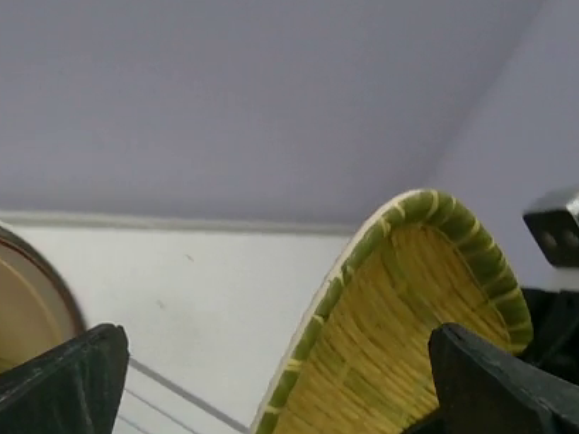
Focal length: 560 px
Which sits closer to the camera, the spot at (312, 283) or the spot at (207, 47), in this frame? spot at (207, 47)
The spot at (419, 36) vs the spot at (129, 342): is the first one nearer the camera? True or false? false
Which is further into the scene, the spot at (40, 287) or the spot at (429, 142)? spot at (429, 142)
